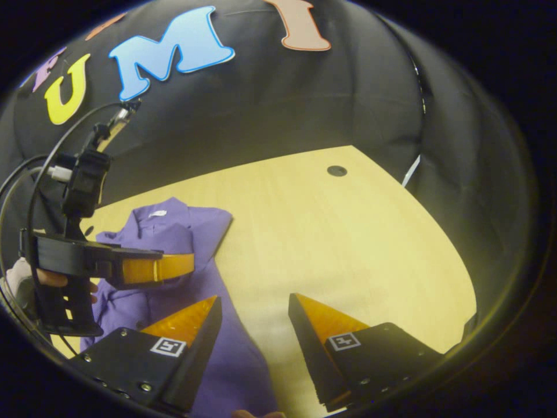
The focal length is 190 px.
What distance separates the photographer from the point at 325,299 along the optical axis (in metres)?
0.246

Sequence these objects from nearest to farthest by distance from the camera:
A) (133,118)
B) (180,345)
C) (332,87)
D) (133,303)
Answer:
(180,345) → (133,303) → (133,118) → (332,87)

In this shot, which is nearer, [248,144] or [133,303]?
[133,303]

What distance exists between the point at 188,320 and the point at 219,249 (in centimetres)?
25.8

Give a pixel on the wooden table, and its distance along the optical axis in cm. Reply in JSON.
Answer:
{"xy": [354, 243], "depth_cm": 32.0}

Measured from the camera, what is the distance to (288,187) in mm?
468

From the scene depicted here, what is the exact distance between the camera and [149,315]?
0.214 meters

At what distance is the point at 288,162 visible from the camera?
565 millimetres

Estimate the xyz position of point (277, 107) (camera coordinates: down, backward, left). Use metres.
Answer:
(-0.326, -0.461, -0.009)

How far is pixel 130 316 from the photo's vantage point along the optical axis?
0.635 feet

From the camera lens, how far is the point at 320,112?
49.8 centimetres

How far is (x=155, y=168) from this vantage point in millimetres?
504

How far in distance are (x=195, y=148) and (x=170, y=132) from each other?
9.9 centimetres

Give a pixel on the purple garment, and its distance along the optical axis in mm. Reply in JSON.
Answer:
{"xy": [180, 232], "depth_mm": 326}

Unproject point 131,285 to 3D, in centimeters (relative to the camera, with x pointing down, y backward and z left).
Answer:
(8.6, -12.5, 14.0)

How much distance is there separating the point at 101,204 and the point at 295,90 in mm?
890

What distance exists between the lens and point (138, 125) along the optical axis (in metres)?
0.382

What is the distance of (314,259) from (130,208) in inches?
23.81
